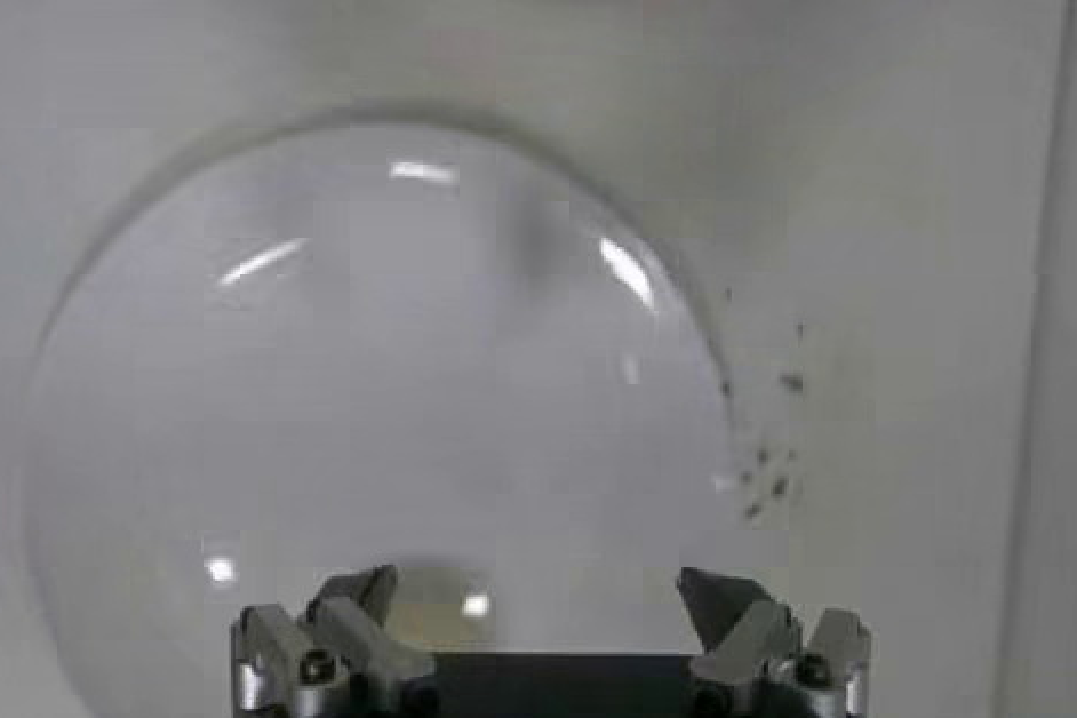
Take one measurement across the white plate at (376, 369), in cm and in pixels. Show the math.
Physical size ~ 31.4 cm
Edge pixels: (32, 559), (692, 318)
Apparent size = sqrt((692 - 32)**2 + (559 - 318)**2) = 703 px
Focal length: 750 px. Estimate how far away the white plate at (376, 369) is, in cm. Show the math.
Distance = focal length * physical size / apparent size = 750 * 31.4 / 703 = 33.5 cm
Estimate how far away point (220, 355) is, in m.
0.33
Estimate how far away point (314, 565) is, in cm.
34.7
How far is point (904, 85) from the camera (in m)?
0.41
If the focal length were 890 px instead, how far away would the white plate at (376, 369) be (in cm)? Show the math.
Distance = focal length * physical size / apparent size = 890 * 31.4 / 703 = 39.8 cm
